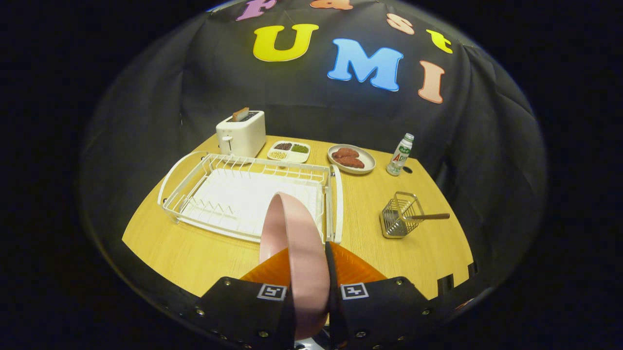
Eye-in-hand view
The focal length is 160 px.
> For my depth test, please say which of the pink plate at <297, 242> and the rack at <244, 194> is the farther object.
the rack
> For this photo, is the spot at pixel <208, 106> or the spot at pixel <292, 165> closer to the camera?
the spot at pixel <292, 165>
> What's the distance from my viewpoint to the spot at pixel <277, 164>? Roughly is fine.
456 mm
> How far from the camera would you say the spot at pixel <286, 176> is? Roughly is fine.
494 mm
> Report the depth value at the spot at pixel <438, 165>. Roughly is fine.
859 mm
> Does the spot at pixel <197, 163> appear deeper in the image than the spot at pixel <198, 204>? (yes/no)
yes
